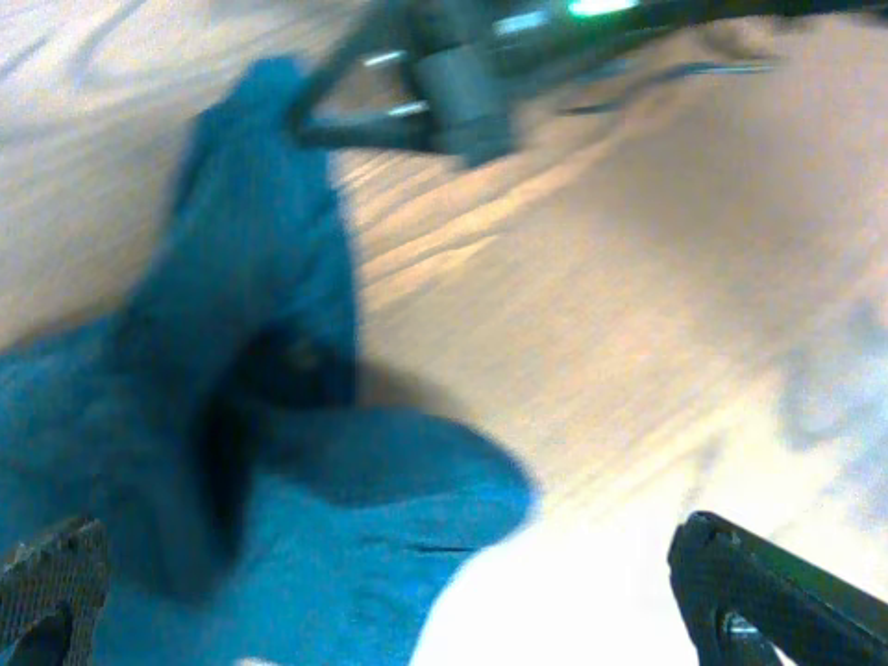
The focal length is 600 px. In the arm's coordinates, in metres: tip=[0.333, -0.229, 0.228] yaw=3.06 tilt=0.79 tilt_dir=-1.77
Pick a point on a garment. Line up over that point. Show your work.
Garment: pixel (300, 507)
Spot straight below the gripper: (334, 540)
Offset right in the image ~ -0.018 m
Offset up in the image ~ 0.016 m
Image right, in the arm's axes = (cos(yaw), sin(yaw)) = (cos(3.06), sin(3.06)) = (-0.997, 0.082)
Image up, in the arm's axes = (-sin(yaw), cos(yaw)) = (-0.082, -0.997)
Move = offset right * image right + offset up * image up = -0.018 * (-0.997, 0.082) + 0.016 * (-0.082, -0.997) = (0.017, -0.017) m
Goal = tip + move = (0.333, -0.229) + (0.017, -0.017) = (0.350, -0.246) m
Length of the move = sqrt(0.017**2 + (-0.017)**2) = 0.024 m
Lined up before moving (within 0.02 m)? 0.024 >= 0.02, so no
